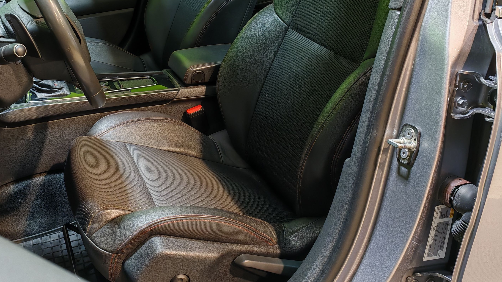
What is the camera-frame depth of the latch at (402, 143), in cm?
90.5
